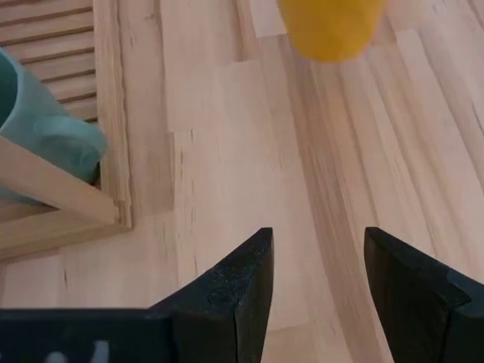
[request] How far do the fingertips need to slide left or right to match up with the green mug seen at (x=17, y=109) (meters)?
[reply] left 0.166
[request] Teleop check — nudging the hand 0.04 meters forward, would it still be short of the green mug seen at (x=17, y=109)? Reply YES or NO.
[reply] YES
